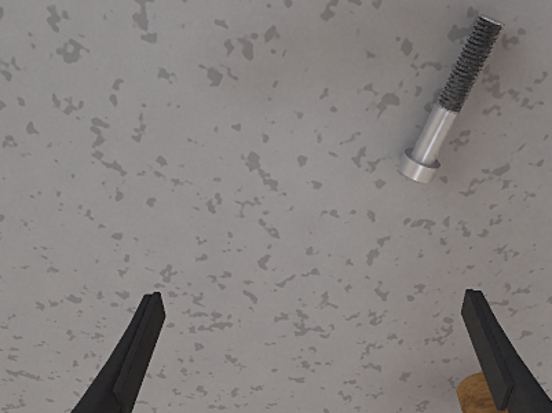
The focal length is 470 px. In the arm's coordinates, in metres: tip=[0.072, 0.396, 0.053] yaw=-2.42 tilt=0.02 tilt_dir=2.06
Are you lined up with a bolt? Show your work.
Bolt: pixel (450, 102)
Going straight down, the gripper lands at: (313, 142)
Offset right in the image: about 0.060 m
Offset up in the image: about 0.026 m
Image right, in the arm's axes = (cos(yaw), sin(yaw)) = (cos(-2.42), sin(-2.42)) = (-0.751, -0.661)
Image up, in the arm's axes = (-sin(yaw), cos(yaw)) = (0.661, -0.751)
Move = offset right * image right + offset up * image up = 0.060 * (-0.751, -0.661) + 0.026 * (0.661, -0.751) = (-0.028, -0.059) m
Goal = tip + move = (0.072, 0.396) + (-0.028, -0.059) = (0.044, 0.337) m
Length of the move = sqrt((-0.028)^2 + (-0.059)^2) = 0.065 m
Lined up (within 0.02 m)? 0.065 >= 0.02, so no
